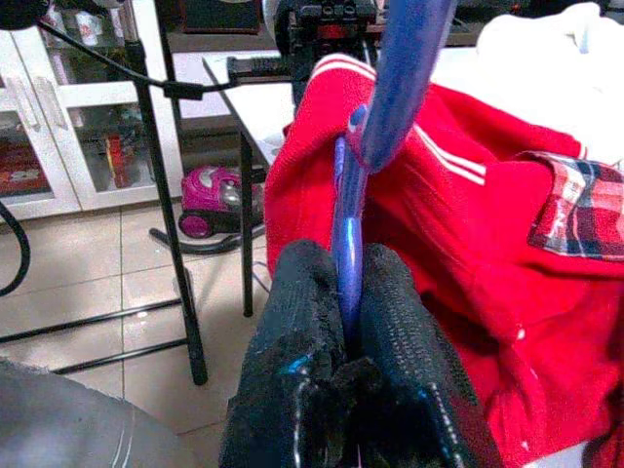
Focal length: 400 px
> Between the spot at pixel (335,430) and the spot at pixel (538,84), which is further from where the shot was taken?
The spot at pixel (538,84)
> In this image, which is closer: the spot at pixel (578,156) or the spot at pixel (277,191)?
The spot at pixel (277,191)
> I'm wondering how far the spot at pixel (570,207) is from the spot at pixel (279,60).
18.9 cm
> Could you estimate how far the spot at pixel (279,60) is from the camera?
22.1 cm
> Which lies at the greater depth: the spot at pixel (308,98) or the spot at pixel (570,207)?
The spot at pixel (570,207)
